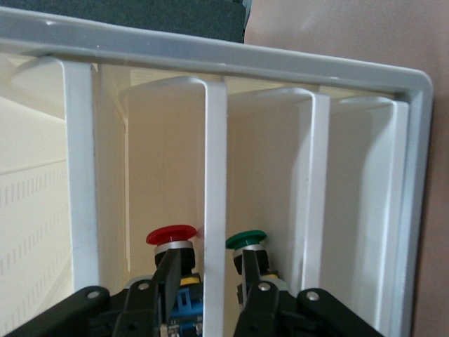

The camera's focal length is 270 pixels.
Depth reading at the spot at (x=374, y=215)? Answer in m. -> 0.208 m.
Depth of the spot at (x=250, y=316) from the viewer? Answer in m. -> 0.091 m.
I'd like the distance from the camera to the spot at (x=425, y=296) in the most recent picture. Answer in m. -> 0.192 m.
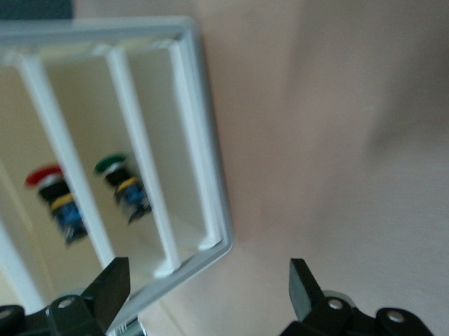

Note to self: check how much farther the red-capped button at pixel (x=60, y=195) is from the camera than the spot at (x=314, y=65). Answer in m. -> 0.079 m.
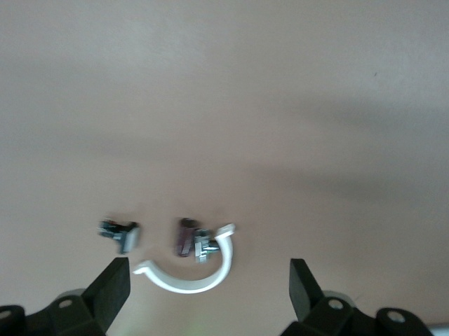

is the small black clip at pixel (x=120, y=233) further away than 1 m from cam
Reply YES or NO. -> NO.
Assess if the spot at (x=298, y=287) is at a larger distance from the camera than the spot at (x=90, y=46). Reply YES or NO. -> NO.
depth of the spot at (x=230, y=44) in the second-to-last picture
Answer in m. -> 0.253 m.
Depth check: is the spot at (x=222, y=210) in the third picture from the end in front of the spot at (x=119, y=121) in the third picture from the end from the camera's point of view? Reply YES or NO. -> YES.
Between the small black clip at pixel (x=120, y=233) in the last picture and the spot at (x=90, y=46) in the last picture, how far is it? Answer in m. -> 0.293 m.
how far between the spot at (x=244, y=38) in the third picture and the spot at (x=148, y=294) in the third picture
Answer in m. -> 0.486 m.
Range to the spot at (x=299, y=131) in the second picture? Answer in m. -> 0.226 m.
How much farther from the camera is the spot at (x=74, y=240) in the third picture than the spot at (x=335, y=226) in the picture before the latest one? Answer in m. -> 0.270 m.
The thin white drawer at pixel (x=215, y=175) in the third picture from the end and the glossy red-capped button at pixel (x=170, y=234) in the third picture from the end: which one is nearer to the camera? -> The thin white drawer.
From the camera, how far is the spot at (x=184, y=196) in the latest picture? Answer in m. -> 0.448 m.
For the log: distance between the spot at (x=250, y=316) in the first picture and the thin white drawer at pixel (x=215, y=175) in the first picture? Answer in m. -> 0.071 m.
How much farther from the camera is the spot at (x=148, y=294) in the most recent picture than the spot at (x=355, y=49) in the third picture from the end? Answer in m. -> 0.270 m.
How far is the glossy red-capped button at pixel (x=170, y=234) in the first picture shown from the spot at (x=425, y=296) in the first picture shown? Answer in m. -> 0.186 m.
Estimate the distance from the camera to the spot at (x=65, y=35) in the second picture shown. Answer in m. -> 0.208 m.
